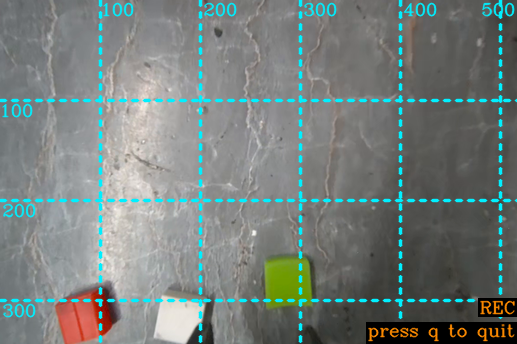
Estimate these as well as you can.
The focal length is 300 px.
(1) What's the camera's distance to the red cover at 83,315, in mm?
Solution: approximately 117 mm
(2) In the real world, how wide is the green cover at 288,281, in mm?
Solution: approximately 20 mm
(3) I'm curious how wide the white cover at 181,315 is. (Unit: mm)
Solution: approximately 17 mm
